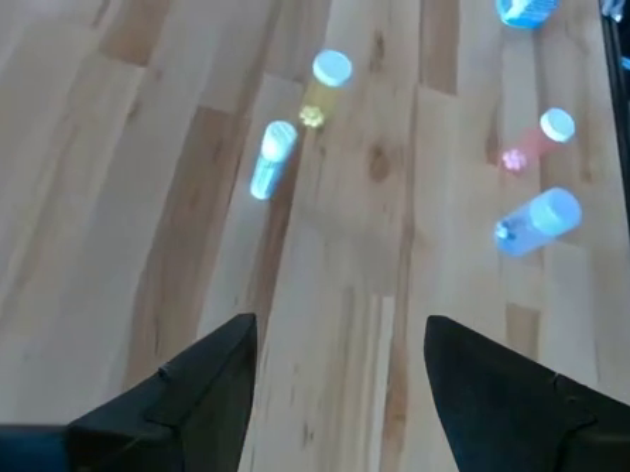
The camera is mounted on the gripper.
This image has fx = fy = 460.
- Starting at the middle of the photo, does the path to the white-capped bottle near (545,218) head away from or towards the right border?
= towards
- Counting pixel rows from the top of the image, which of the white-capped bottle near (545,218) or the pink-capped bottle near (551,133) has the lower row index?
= the pink-capped bottle
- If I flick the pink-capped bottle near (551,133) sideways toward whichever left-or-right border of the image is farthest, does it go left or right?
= left
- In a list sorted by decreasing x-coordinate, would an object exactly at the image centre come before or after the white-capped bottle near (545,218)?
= after
